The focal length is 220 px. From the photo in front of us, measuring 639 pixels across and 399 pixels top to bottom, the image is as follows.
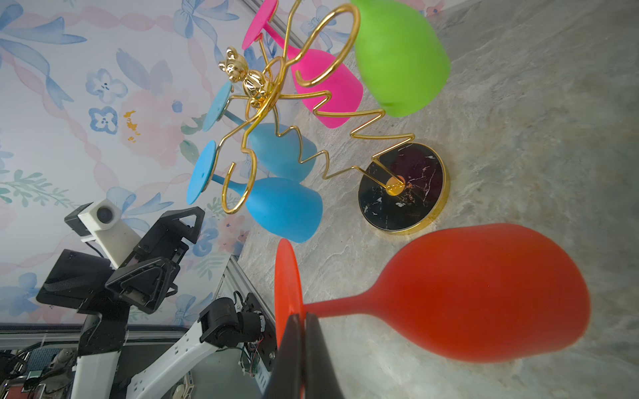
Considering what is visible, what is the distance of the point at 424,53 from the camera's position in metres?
0.222

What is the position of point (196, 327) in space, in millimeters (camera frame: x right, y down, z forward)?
(-229, 261, 489)

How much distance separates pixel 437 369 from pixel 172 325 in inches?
31.95

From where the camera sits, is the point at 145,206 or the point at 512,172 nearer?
the point at 512,172

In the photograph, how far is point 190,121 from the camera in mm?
656

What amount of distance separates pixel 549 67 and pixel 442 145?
0.144 meters

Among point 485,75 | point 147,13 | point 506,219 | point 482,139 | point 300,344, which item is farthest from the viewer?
point 147,13

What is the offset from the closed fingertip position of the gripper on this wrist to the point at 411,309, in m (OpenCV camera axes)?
(0.060, 0.005, 0.025)

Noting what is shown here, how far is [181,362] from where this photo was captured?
46.6 centimetres

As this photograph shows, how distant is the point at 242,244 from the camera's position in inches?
33.26

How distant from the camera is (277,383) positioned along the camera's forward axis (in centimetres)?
6.1

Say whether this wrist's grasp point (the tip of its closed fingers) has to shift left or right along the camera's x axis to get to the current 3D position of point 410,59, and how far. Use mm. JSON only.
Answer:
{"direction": "right", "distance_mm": 109}

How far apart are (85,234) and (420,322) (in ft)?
1.252

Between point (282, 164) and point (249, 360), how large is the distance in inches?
18.92

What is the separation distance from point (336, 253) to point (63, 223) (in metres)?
0.663

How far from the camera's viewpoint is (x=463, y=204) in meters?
0.322

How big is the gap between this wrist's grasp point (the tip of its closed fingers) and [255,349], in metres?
0.558

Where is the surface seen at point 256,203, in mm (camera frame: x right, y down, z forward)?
(-60, 5, 291)

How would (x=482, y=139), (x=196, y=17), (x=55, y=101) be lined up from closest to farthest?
(x=482, y=139) → (x=55, y=101) → (x=196, y=17)

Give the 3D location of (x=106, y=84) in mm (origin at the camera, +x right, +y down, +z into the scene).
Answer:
(-466, -259, 533)

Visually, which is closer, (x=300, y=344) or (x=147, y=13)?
(x=300, y=344)

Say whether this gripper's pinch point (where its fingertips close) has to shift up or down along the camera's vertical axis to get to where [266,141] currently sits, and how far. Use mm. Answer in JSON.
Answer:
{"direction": "up", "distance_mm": 135}

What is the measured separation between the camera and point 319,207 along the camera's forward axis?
326mm

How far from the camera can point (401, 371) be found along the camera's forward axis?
0.317m

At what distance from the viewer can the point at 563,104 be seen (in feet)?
0.901

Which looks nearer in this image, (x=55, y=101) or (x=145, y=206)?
(x=55, y=101)

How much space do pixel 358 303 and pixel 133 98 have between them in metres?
0.705
